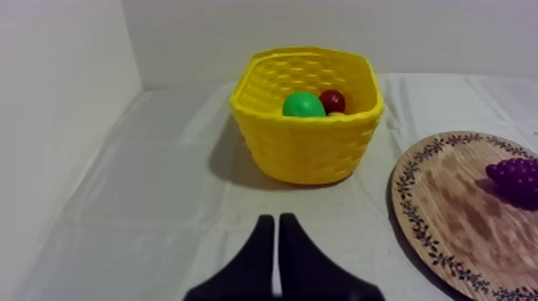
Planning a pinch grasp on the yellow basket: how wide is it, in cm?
16.8 cm

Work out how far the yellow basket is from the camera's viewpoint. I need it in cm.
35.2 cm

